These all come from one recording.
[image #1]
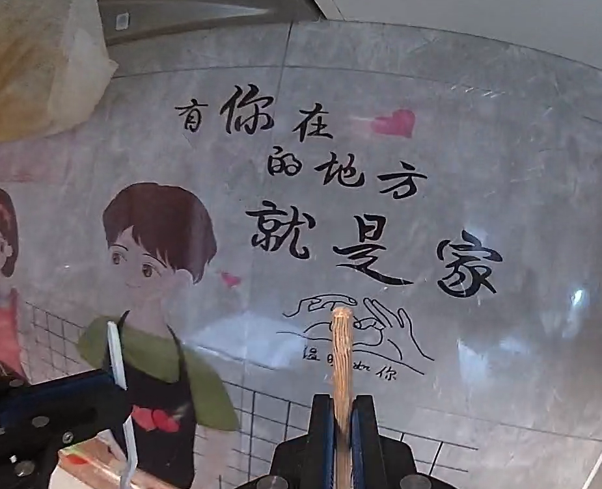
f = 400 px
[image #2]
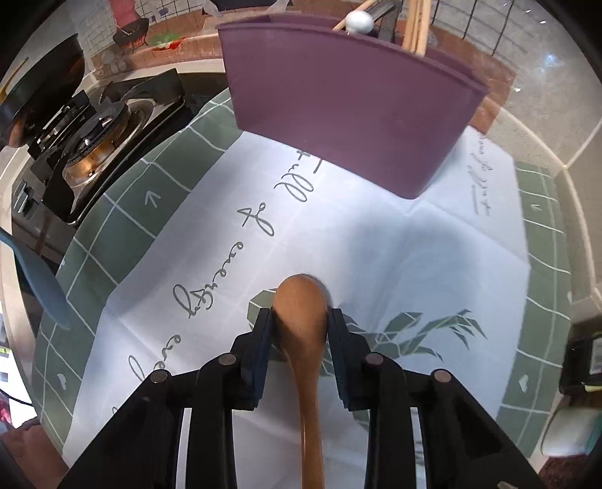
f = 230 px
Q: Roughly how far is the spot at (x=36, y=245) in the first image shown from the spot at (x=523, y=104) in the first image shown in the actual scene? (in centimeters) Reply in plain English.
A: Approximately 63.3 cm.
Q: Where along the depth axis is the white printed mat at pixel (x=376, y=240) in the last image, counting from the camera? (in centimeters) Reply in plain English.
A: Somewhere near 14.8 cm.
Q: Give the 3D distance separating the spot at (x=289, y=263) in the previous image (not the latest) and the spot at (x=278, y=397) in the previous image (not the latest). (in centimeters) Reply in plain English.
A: Around 14.3 cm.
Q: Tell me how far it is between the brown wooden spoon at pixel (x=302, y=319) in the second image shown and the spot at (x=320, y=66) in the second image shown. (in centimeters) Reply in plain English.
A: My estimate is 14.5 cm.
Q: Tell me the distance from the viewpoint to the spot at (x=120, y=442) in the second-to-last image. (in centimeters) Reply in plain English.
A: Depth: 50.2 cm.
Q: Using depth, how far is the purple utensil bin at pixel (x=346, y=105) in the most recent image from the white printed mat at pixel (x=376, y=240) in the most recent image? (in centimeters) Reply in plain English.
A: Approximately 9.1 cm.
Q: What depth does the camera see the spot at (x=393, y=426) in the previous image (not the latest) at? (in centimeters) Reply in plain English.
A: Close to 35.9 cm.
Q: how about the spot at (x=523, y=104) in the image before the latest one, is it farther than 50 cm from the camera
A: No
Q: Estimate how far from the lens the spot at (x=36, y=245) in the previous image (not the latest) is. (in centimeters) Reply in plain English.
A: Approximately 50.9 cm.
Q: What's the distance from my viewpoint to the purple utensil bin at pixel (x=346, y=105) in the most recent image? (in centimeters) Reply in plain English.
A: 12.0 cm.
